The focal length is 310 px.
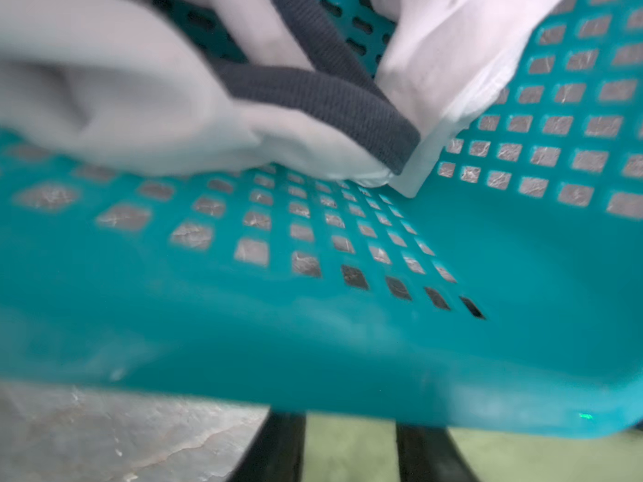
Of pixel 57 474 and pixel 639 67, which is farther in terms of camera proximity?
pixel 57 474

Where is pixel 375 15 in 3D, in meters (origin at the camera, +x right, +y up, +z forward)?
(0.025, 0.096, 0.133)

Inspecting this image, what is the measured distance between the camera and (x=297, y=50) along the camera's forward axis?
9.3 centimetres

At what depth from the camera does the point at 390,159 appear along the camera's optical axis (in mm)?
95

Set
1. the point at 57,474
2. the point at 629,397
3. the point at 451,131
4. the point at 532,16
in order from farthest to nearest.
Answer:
the point at 57,474 > the point at 451,131 > the point at 532,16 > the point at 629,397

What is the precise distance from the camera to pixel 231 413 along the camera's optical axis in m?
0.167

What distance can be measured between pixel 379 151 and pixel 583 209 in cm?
6.2

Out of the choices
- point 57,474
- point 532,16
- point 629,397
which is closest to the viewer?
point 629,397

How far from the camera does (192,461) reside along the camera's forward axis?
0.169 metres

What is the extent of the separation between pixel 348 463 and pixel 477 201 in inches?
6.40

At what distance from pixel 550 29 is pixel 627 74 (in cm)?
3.3

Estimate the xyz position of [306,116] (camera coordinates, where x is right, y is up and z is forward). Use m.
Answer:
(-0.003, 0.029, 0.076)

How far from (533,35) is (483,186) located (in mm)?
55

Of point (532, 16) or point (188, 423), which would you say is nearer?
point (532, 16)

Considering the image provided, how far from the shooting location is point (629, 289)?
0.071 m

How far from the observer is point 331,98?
80mm

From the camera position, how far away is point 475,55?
0.094m

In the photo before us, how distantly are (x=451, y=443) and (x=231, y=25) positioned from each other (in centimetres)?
11.8

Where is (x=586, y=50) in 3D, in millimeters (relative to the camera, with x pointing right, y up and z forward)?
(85, 57, 88)

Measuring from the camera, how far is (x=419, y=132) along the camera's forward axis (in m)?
0.109

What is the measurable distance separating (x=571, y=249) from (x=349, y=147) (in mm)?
70

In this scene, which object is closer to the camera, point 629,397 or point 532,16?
point 629,397

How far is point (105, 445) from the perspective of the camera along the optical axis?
0.158 m
